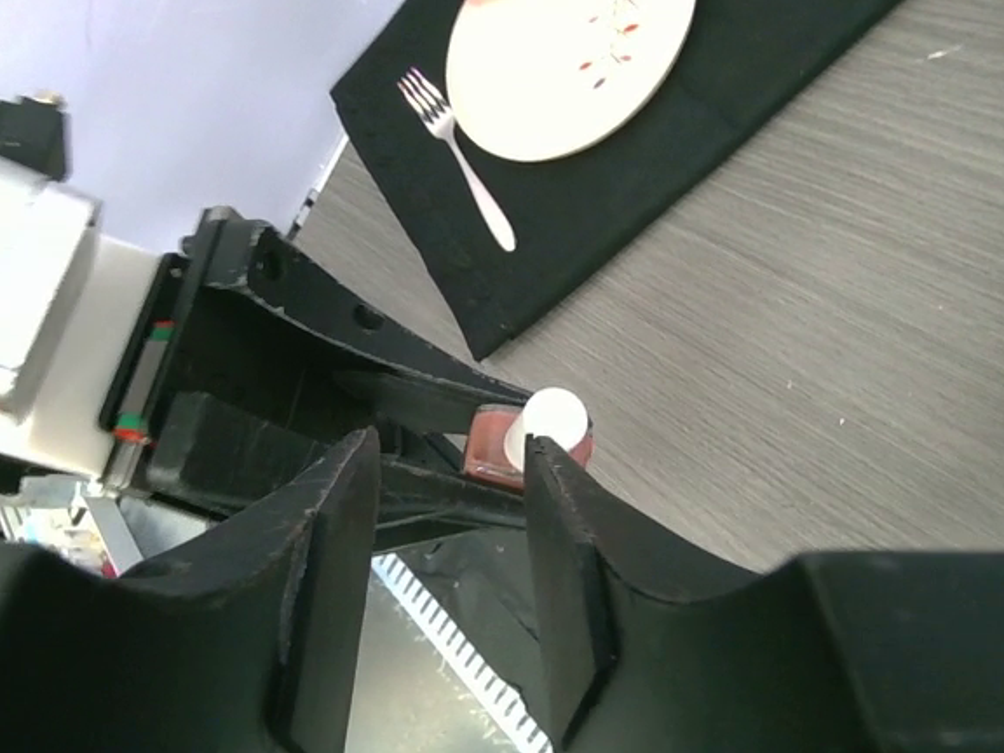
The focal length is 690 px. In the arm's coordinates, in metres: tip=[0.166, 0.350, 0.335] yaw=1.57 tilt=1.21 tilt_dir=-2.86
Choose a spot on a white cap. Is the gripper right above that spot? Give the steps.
White cap: at (555, 413)
Where the gripper would land: (776, 505)
Offset right in the image ~ 0.015 m, after correcting for the viewing angle (in raw pixels, the point is left of the landing spot)
Offset up in the image ~ 0.010 m
Image right, in the arm's axes = (cos(yaw), sin(yaw)) = (cos(1.57), sin(1.57)) = (0.001, 1.000)
Image up, in the arm's axes = (-sin(yaw), cos(yaw)) = (-1.000, 0.001)
Move = offset right * image right + offset up * image up = 0.015 * (0.001, 1.000) + 0.010 * (-1.000, 0.001) = (-0.010, 0.015) m
Goal = tip + move = (0.166, 0.350) + (-0.010, 0.015) = (0.156, 0.365) m
Length of the move = sqrt((-0.010)**2 + 0.015**2) = 0.018 m
Lined up (within 0.02 m)? 0.018 < 0.02, so yes
